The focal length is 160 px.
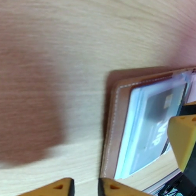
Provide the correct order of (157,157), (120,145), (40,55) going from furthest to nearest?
(157,157)
(120,145)
(40,55)

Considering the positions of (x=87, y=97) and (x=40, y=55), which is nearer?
(x=40, y=55)

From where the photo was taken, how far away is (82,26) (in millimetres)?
71

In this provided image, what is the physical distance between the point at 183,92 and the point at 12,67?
132mm

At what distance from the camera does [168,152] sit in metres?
0.211

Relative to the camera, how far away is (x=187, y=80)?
0.423 feet

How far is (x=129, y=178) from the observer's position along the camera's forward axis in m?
0.180

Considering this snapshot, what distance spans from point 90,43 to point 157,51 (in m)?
0.053

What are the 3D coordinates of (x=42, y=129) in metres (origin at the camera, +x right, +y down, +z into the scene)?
(-0.030, 0.018, 0.086)

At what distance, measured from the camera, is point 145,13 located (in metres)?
0.085

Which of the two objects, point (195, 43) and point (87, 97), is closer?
point (87, 97)

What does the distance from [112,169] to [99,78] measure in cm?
7.9

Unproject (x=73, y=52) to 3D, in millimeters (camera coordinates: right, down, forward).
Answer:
(-11, -22, 75)

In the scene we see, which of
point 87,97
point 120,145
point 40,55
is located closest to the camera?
point 40,55

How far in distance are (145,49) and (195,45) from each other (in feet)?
0.243

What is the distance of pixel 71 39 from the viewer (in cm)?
7.2

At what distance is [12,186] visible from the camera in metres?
0.094

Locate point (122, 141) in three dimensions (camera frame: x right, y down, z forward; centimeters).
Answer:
(1.8, 3.1, 11.2)

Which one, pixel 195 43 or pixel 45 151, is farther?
pixel 195 43

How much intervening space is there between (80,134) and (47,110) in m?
0.031

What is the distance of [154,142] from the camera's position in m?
0.137

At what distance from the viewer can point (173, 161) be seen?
25.2cm

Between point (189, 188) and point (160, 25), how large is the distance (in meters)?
0.449
